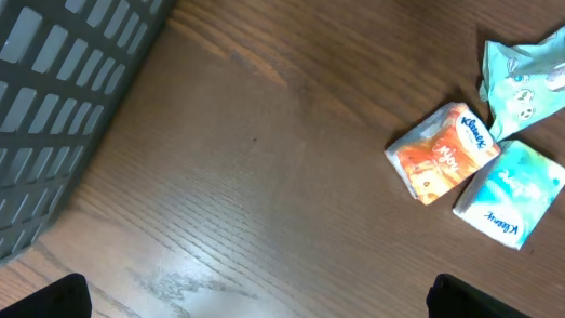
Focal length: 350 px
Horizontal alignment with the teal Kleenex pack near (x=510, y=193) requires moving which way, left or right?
right

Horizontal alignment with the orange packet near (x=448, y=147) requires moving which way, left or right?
right

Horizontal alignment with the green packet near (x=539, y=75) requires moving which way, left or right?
right

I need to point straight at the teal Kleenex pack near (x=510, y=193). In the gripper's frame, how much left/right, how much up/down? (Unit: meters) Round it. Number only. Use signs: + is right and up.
[0.20, -0.06]

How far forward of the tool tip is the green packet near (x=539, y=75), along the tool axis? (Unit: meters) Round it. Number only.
0.20

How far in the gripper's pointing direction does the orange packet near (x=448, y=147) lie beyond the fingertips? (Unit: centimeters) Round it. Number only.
18

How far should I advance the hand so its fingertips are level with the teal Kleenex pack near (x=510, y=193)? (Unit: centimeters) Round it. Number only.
17

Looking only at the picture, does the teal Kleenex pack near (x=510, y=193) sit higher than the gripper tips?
yes

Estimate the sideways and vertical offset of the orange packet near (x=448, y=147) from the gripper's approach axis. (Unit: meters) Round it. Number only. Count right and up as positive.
[0.15, -0.03]

